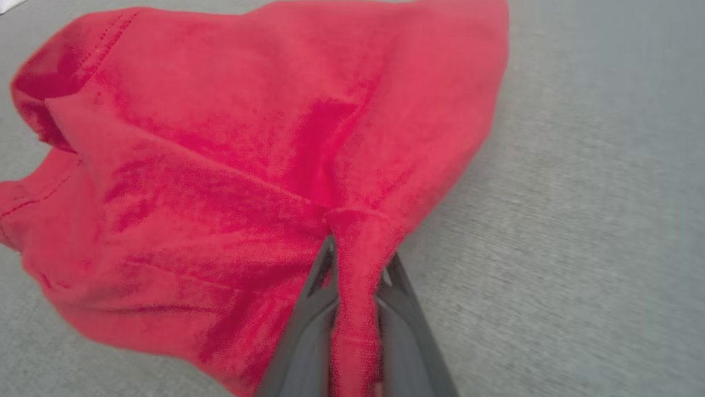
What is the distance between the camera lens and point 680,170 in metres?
0.132

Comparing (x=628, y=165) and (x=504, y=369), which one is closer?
(x=504, y=369)

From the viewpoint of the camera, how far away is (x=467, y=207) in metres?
0.136

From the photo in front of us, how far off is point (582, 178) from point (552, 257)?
0.039 m

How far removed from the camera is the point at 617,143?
14.4cm

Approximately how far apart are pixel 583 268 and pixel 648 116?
87 millimetres

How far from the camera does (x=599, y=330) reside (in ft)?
0.343

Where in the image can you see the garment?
(254, 135)

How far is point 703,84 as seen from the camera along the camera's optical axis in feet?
0.524

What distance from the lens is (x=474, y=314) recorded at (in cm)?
11.4

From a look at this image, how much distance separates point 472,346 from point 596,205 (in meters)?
0.072

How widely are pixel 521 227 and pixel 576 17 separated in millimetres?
159

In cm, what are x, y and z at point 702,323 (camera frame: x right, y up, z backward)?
(10.7, -3.8, -10.0)

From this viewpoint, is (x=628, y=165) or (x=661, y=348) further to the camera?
(x=628, y=165)

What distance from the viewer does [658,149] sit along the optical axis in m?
0.139

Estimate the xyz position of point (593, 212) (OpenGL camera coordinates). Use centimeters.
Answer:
(8.9, -0.5, -12.7)

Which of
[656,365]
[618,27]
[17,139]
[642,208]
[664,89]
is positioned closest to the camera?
[656,365]

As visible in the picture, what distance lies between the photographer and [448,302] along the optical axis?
11.8 centimetres
